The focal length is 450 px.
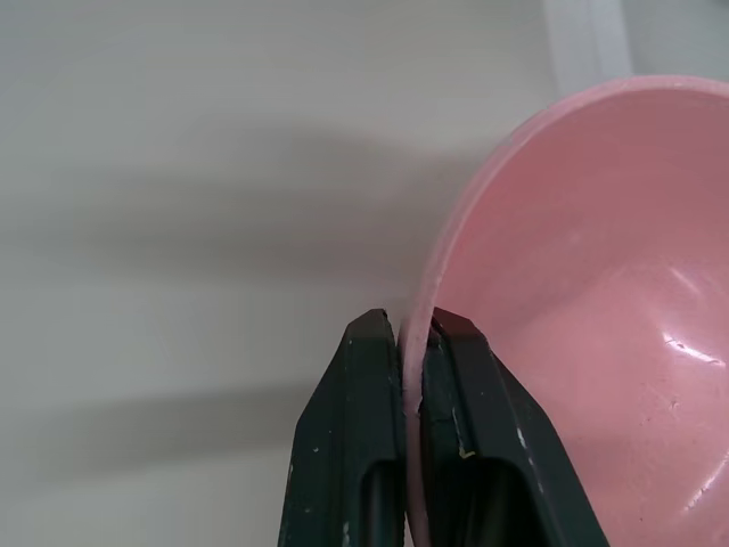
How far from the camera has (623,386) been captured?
0.432 ft

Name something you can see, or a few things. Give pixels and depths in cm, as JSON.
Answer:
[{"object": "pink bowl", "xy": [568, 285], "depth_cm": 12.6}]

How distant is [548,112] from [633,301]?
0.09 meters

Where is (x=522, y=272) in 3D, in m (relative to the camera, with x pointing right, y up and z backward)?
(0.043, 0.000, -0.119)

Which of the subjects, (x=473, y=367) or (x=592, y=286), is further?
(x=592, y=286)

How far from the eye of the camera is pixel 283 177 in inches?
4.98

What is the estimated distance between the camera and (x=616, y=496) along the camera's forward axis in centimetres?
13.0

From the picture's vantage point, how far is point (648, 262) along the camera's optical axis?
0.431 feet

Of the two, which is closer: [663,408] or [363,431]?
[363,431]

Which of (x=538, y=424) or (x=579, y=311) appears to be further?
(x=579, y=311)

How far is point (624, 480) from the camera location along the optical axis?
132 mm

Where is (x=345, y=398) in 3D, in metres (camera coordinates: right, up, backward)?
(-0.002, -0.018, -0.065)

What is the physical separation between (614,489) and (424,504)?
0.10m

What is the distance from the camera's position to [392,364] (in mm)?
70

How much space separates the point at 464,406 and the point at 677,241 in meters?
0.10

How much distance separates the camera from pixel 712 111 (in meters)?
0.09

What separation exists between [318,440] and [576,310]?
9.4 centimetres

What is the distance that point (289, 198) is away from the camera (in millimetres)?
126
